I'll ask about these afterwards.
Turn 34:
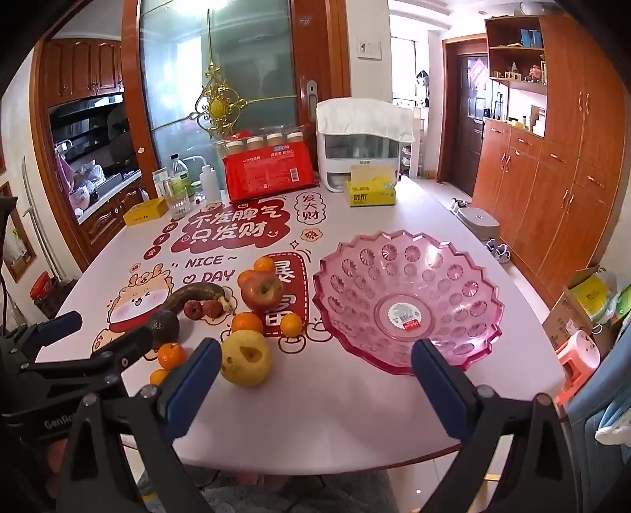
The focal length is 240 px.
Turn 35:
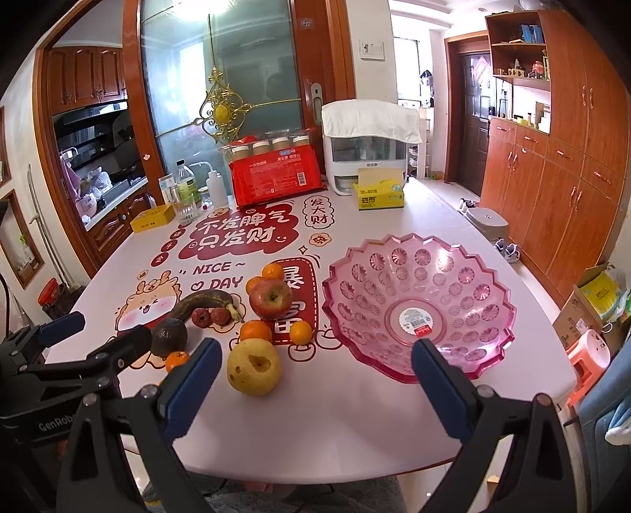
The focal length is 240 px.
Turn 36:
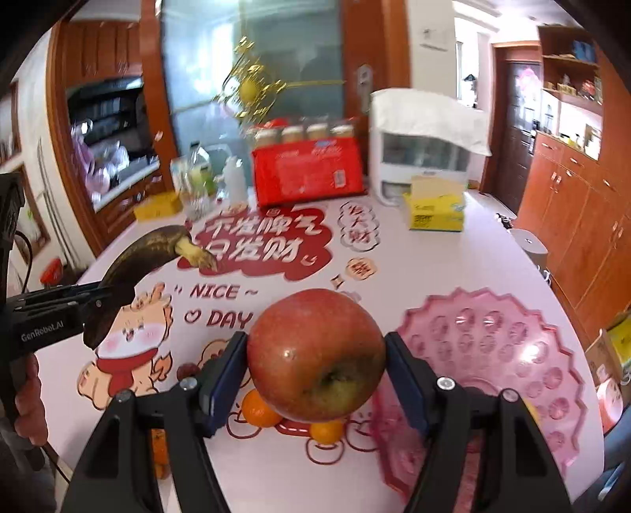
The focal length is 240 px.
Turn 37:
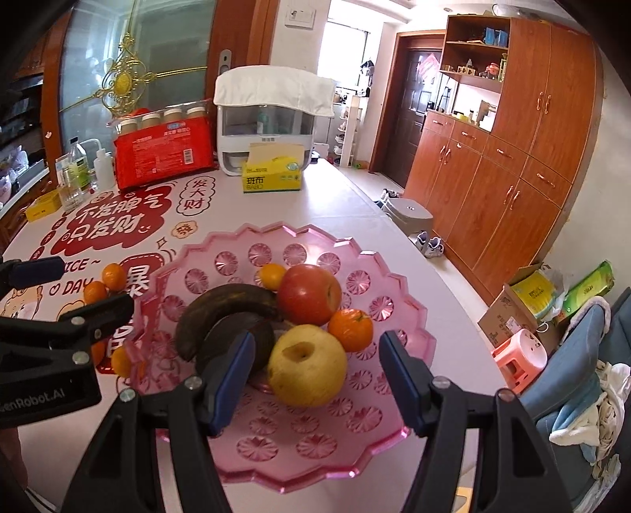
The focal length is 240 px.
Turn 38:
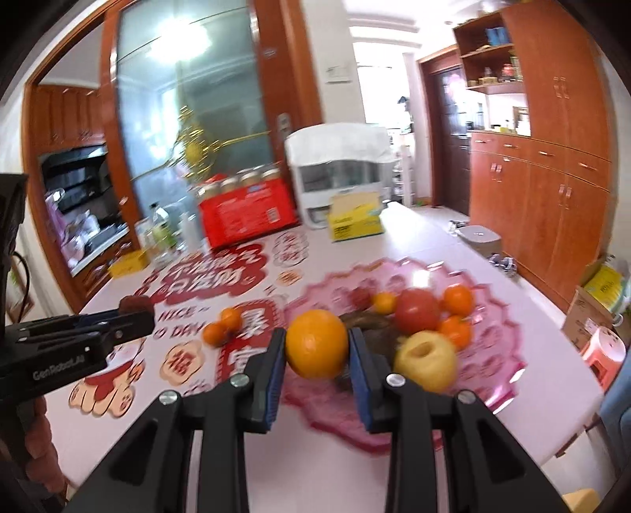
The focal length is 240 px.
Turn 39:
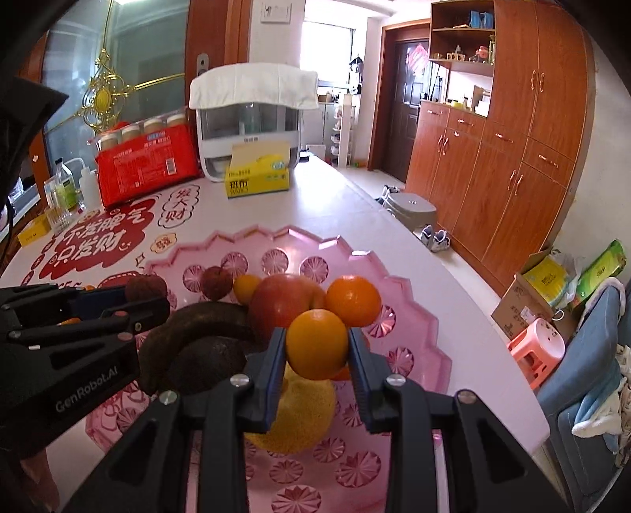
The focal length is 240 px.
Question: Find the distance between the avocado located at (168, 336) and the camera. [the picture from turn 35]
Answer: 30.5 cm.

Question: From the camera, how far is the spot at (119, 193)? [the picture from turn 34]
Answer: 135.9 cm.

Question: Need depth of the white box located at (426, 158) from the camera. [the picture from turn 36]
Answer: 48.7 cm.

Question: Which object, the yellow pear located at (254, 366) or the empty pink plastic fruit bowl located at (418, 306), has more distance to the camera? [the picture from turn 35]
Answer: The empty pink plastic fruit bowl.

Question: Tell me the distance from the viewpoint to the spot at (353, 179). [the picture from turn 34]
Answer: 65.7 cm.

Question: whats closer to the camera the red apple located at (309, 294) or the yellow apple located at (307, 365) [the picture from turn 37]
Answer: The yellow apple.

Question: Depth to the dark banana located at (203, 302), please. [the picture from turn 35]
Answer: 38.6 cm.

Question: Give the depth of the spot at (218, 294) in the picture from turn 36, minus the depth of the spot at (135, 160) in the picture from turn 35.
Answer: -126.1 cm.

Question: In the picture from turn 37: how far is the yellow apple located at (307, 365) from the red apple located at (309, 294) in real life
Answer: 7.4 cm.

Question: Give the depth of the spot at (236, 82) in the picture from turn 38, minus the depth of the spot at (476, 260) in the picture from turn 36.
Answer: 22.9 cm.

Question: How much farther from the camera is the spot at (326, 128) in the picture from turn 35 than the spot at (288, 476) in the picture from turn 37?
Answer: 46.7 cm.

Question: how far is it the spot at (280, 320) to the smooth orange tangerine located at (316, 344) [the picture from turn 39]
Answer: 8.2 cm.

